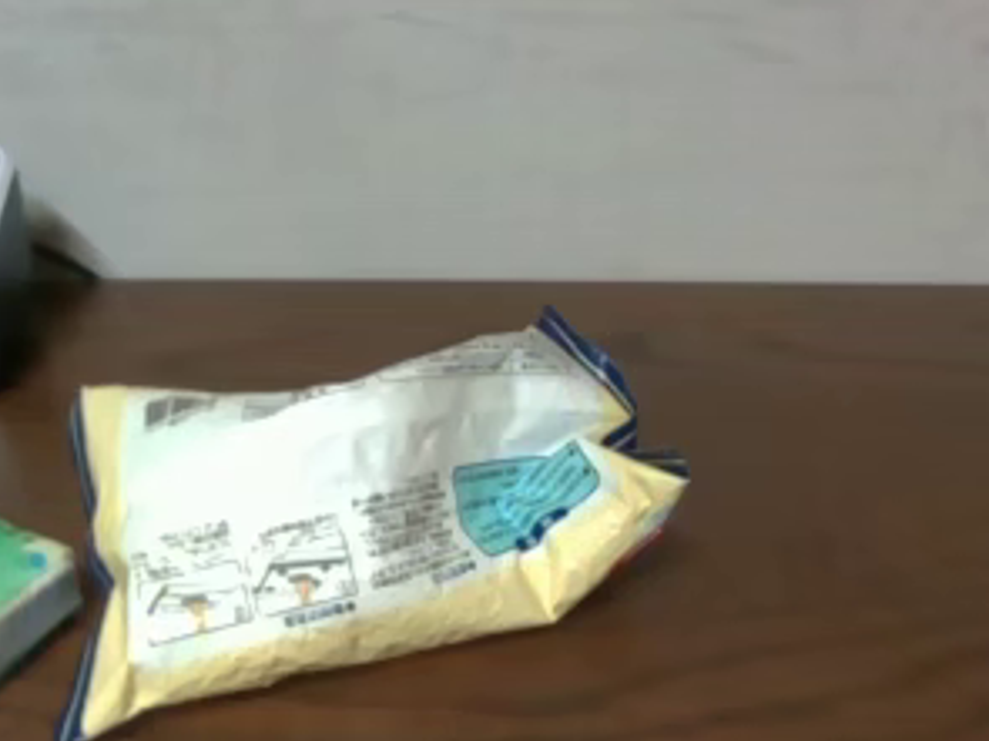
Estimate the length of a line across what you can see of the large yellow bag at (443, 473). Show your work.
Physical span ≈ 18.0 cm
Edge pixels: (92, 564), (634, 424)
Span in the image = √((634 - 92)² + (564 - 424)²) = 560 px
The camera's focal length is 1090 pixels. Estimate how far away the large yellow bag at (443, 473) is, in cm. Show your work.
Distance from the camera = focal length · physical span / span in the image = 1090 · 18.0 / 560 = 35.0 cm
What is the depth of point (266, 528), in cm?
32.6
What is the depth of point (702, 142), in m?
0.56
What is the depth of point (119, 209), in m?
0.59
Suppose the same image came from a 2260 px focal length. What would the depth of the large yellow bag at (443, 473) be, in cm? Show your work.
Distance from the camera = focal length · physical span / span in the image = 2260 · 18.0 / 560 = 72.6 cm
